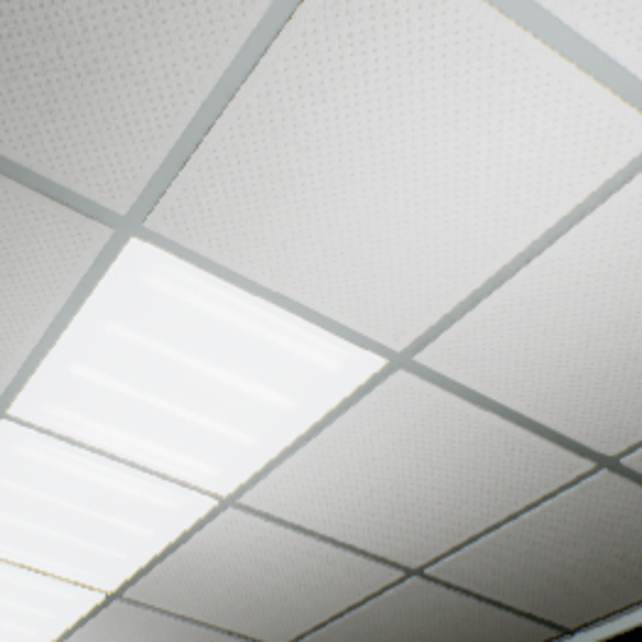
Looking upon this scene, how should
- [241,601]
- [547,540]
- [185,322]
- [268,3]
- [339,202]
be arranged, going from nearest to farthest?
1. [268,3]
2. [339,202]
3. [185,322]
4. [547,540]
5. [241,601]

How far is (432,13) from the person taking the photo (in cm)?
185

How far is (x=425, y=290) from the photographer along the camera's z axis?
2437 mm

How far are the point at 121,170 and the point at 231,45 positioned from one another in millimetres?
443

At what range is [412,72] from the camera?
1.94 m

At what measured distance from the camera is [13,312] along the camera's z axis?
7.64 feet

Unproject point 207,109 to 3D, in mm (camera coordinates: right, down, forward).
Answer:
(-297, -529, 1948)

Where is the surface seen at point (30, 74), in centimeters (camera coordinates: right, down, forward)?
(-71, -60, 181)

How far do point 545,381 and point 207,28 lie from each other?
1.63m

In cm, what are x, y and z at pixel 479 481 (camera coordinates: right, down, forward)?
(56, 61, 316)

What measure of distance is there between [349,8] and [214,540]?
90.9 inches

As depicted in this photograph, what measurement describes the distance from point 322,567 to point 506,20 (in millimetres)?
2470

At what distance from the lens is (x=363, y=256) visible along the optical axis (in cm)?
232

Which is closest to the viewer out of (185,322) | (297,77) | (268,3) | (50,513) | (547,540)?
(268,3)

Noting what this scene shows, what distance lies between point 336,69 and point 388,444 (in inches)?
58.7

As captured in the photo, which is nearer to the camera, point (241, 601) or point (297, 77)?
point (297, 77)

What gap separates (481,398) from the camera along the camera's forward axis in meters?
2.83

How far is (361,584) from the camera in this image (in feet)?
12.1

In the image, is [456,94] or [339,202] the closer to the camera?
[456,94]

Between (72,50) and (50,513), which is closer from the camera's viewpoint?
(72,50)

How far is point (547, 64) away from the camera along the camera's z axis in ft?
6.48

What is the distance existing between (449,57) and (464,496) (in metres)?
1.85

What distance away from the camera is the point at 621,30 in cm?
194
